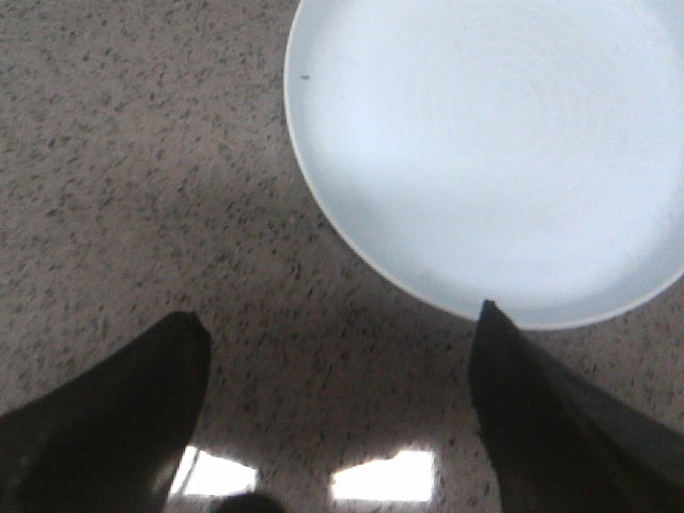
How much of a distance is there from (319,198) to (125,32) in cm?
11.9

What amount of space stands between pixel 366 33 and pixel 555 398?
19.1cm

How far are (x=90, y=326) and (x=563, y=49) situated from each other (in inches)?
9.11

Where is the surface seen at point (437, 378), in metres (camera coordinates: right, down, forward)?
(0.036, 0.056, 0.202)

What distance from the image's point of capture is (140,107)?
0.729ft

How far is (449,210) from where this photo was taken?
0.218 metres

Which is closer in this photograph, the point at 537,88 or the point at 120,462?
the point at 120,462

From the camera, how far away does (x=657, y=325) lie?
212 mm

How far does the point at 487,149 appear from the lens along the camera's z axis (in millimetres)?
225

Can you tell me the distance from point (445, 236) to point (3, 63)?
200 millimetres

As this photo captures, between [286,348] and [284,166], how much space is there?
75 mm

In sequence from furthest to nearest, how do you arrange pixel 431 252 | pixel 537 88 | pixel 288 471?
1. pixel 537 88
2. pixel 431 252
3. pixel 288 471

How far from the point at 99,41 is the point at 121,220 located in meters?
0.082

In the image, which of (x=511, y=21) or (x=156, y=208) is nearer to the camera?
(x=156, y=208)

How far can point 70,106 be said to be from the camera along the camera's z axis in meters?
0.220

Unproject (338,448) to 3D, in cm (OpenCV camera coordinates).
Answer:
(-0.2, 7.9, 19.4)

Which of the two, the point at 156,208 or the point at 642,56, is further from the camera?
the point at 642,56

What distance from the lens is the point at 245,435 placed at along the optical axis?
193 millimetres

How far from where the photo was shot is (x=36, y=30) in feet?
0.750

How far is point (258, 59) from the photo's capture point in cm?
23.2

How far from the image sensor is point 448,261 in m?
0.211

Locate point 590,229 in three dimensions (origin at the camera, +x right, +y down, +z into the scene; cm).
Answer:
(10.3, -0.1, 22.0)

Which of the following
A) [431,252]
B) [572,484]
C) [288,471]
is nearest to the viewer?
[572,484]
